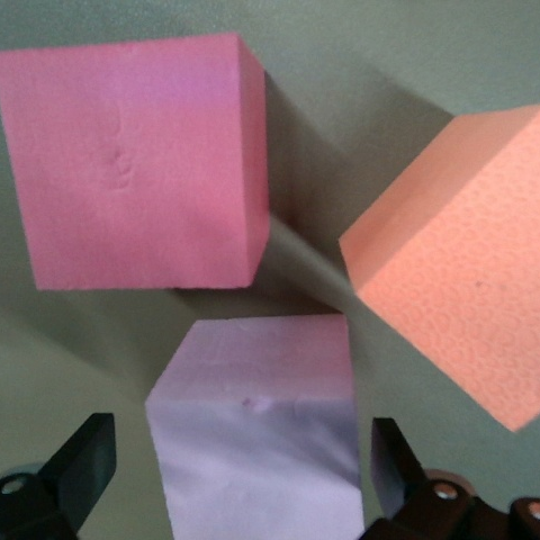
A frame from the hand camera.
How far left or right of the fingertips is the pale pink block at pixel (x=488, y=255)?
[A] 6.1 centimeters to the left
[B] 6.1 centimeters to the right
B
